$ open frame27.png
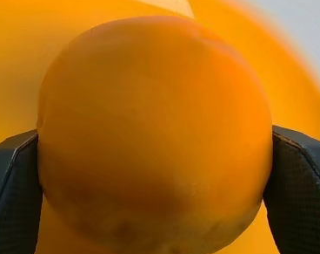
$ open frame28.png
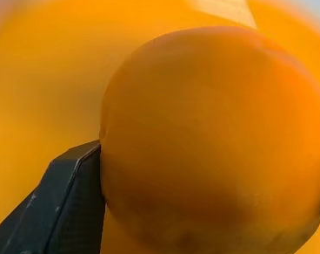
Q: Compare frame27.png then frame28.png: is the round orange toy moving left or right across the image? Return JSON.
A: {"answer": "right"}
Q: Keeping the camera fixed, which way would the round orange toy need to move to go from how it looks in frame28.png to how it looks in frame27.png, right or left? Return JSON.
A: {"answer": "left"}
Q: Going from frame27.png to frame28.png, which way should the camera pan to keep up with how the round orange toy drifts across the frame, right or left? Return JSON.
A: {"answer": "right"}
